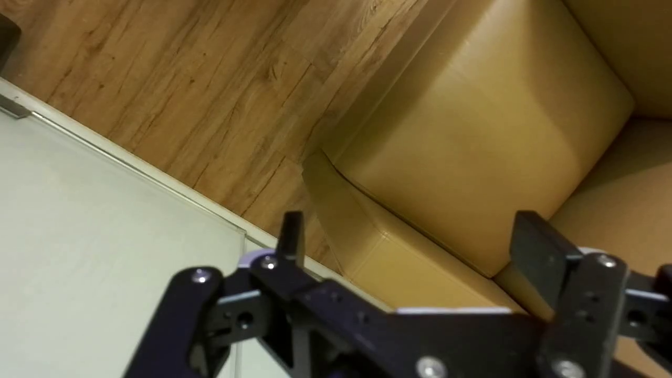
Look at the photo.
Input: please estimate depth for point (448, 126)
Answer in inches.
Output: 30.2
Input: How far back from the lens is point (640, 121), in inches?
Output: 35.0
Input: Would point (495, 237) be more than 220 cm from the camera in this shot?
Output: No
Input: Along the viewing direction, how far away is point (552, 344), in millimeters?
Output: 75
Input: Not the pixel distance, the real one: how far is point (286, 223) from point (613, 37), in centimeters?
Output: 91.8
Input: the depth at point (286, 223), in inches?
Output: 5.8
